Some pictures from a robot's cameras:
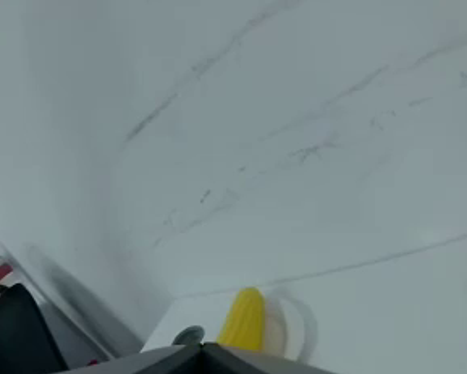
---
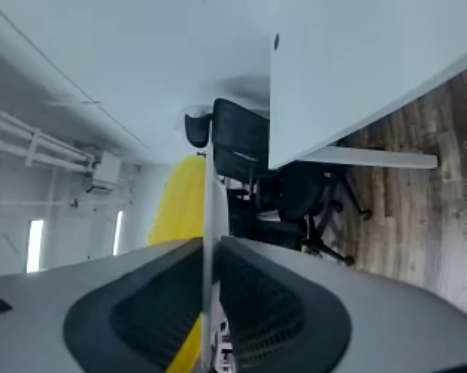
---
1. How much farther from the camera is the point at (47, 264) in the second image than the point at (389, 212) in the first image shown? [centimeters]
295.1cm
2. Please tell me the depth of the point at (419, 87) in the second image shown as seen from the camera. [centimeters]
19.5cm
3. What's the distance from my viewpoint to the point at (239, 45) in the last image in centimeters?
99.0cm
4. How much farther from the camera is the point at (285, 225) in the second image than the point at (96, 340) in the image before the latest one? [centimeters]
59.9cm
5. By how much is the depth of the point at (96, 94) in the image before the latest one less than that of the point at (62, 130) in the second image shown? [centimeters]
277.2cm
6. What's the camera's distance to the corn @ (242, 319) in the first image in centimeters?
28.4cm
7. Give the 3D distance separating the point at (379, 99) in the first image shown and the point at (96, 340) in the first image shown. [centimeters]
139.3cm
